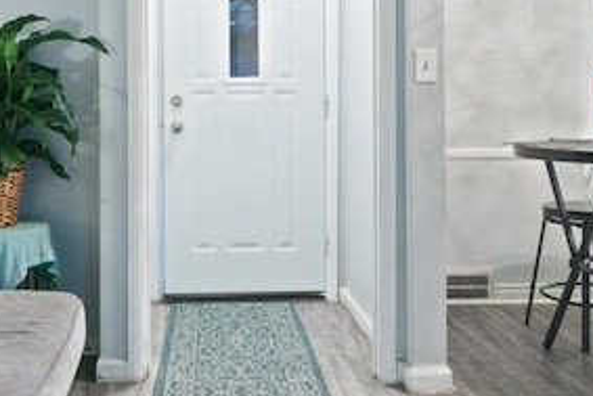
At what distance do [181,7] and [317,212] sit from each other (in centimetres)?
131

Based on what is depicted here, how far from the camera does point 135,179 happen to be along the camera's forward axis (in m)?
3.01

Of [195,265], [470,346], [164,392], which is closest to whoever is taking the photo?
[164,392]

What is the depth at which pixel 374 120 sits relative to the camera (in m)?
3.15

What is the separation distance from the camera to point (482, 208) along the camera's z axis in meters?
4.49

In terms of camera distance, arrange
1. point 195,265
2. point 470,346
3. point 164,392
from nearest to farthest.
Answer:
point 164,392 < point 470,346 < point 195,265

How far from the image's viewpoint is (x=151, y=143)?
4.29 metres

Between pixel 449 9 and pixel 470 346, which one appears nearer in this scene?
pixel 470 346

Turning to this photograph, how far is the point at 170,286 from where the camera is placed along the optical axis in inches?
172

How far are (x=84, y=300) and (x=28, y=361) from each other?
5.42 ft

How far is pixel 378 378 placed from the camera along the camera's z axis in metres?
3.18

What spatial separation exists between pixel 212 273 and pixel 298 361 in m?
1.14

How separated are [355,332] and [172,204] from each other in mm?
1180

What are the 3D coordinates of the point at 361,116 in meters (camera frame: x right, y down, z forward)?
(0.28, -0.37, 3.77)

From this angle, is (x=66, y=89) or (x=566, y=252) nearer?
(x=66, y=89)

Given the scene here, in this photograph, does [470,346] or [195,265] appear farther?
[195,265]

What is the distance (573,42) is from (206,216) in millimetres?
2111

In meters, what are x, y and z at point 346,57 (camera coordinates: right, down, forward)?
(0.24, -0.70, 4.12)

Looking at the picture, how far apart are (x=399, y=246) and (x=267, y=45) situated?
65.0 inches

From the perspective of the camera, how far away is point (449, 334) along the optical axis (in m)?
3.87

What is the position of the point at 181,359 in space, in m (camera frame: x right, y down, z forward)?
(-0.47, 0.66, 3.35)

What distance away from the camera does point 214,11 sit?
4288mm

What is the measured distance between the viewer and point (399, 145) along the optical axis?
3.09m
